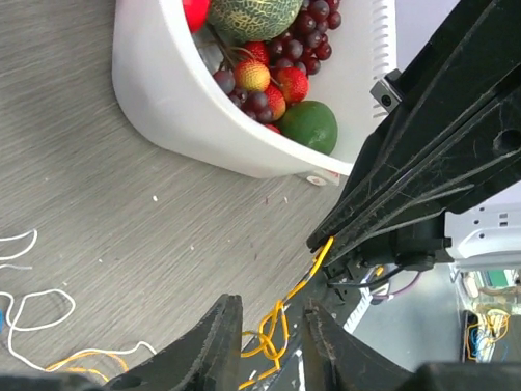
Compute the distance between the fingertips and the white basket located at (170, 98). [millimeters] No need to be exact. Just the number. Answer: 220
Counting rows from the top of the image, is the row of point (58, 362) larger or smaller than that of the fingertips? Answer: larger
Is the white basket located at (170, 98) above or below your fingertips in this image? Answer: above
